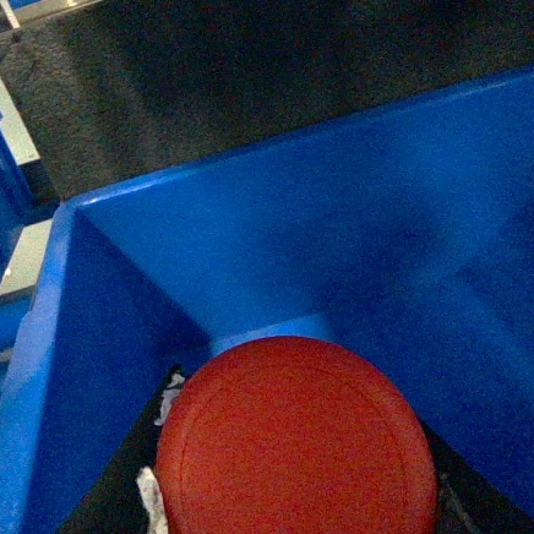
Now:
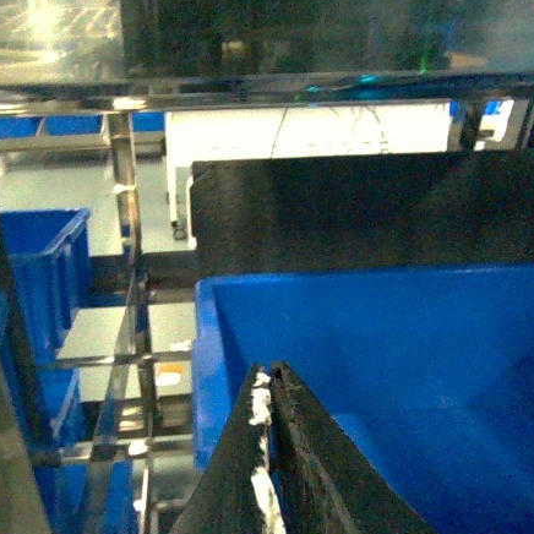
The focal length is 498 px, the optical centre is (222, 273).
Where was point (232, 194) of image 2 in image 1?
[60, 73]
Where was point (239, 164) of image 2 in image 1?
[54, 24]
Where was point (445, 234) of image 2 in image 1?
[396, 55]
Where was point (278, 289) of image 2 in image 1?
[171, 192]
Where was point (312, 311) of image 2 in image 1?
[227, 209]
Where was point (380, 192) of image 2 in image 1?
[282, 14]
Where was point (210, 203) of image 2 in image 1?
[35, 96]
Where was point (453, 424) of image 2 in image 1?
[440, 306]
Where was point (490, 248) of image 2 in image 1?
[468, 59]
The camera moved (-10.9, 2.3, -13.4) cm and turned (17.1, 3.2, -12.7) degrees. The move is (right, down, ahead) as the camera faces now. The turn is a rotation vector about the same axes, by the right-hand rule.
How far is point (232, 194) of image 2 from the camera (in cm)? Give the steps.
Same point in image 1: (60, 73)
Lens distortion: small
Without the rotation = (60, 73) rotated by (-17.1, -3.2, 12.7) degrees = (72, 197)
Disparity in x = 72 − 232 = -160 px
Pixels from centre = 72 − 222 = -150 px
Depth = (focal length × move right − pixels from centre × move ahead) ÷ disparity = (498 × (-10.9) − (-150) × (-13.4)) ÷ (-160) = (-5428.2 − 2010) ÷ (-160) = -7438.2 ÷ (-160) = 46.5 cm
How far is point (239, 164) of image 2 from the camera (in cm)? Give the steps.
Same point in image 1: (54, 24)
Lens distortion: small
Without the rotation = (54, 24) rotated by (-17.1, -3.2, 12.7) degrees = (80, 157)
Disparity in x = 80 − 239 = -159 px
Pixels from centre = 80 − 222 = -142 px
Depth = (focal length × move right − pixels from centre × move ahead) ÷ disparity = (498 × (-10.9) − (-142) × (-13.4)) ÷ (-159) = (-5428.2 − 1902.8) ÷ (-159) = -7331 ÷ (-159) = 46.1 cm
